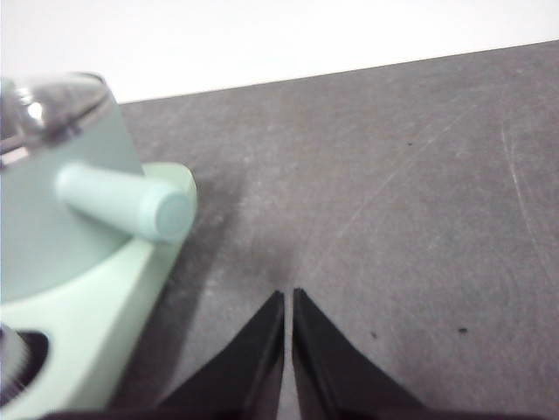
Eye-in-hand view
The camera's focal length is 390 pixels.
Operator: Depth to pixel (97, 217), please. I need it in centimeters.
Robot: I'd estimate 22.4 centimeters.
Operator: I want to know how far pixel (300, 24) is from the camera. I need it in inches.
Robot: It's roughly 25.5 inches from the lens.
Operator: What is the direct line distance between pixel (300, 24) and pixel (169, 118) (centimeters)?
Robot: approx 26.2 centimeters
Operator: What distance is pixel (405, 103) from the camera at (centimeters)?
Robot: 52.6 centimeters.
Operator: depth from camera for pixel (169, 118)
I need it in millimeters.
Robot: Maybe 637 millimeters.
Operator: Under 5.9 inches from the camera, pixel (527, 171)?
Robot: No.
